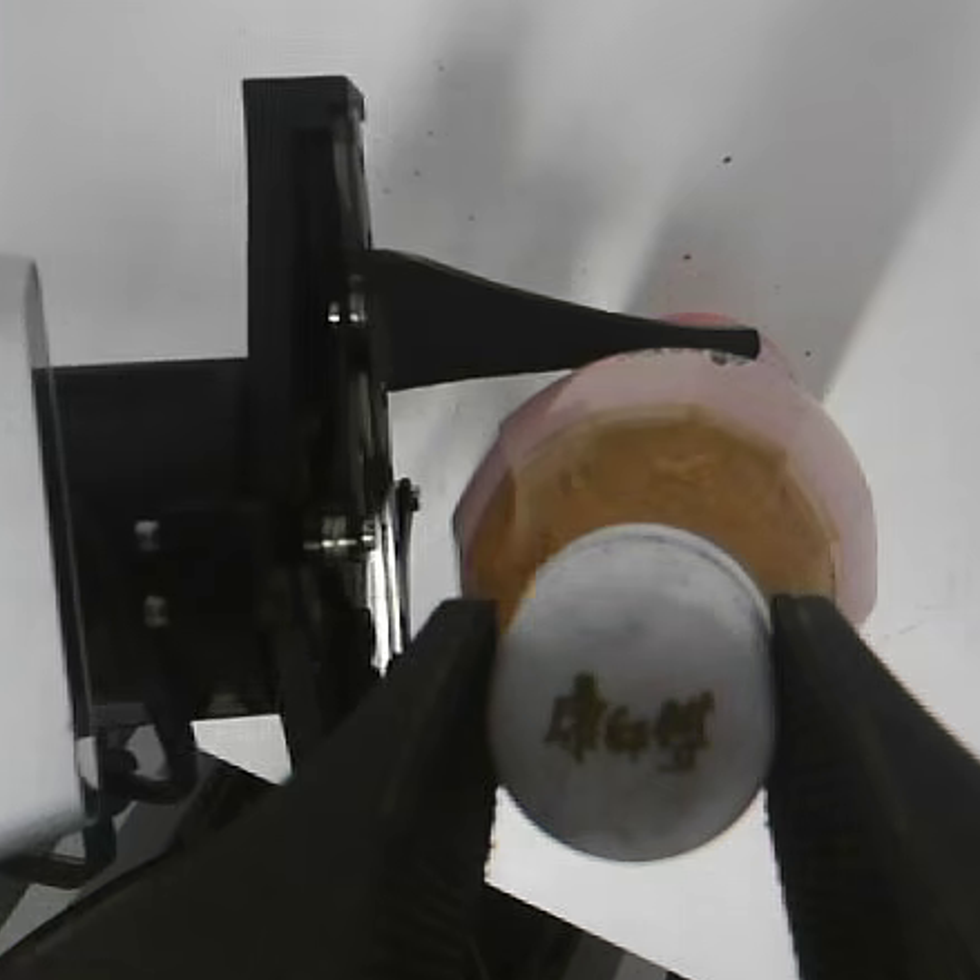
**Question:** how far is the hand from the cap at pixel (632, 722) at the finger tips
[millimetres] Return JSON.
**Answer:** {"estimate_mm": 20}

